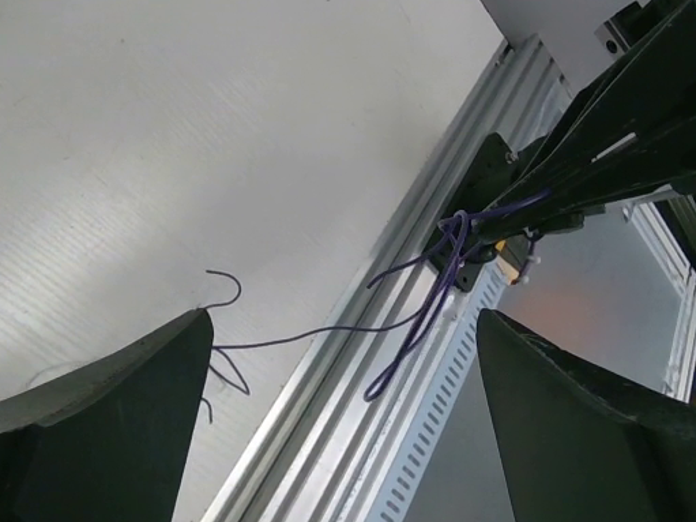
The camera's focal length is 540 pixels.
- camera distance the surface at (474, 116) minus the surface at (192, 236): 23.4 centimetres
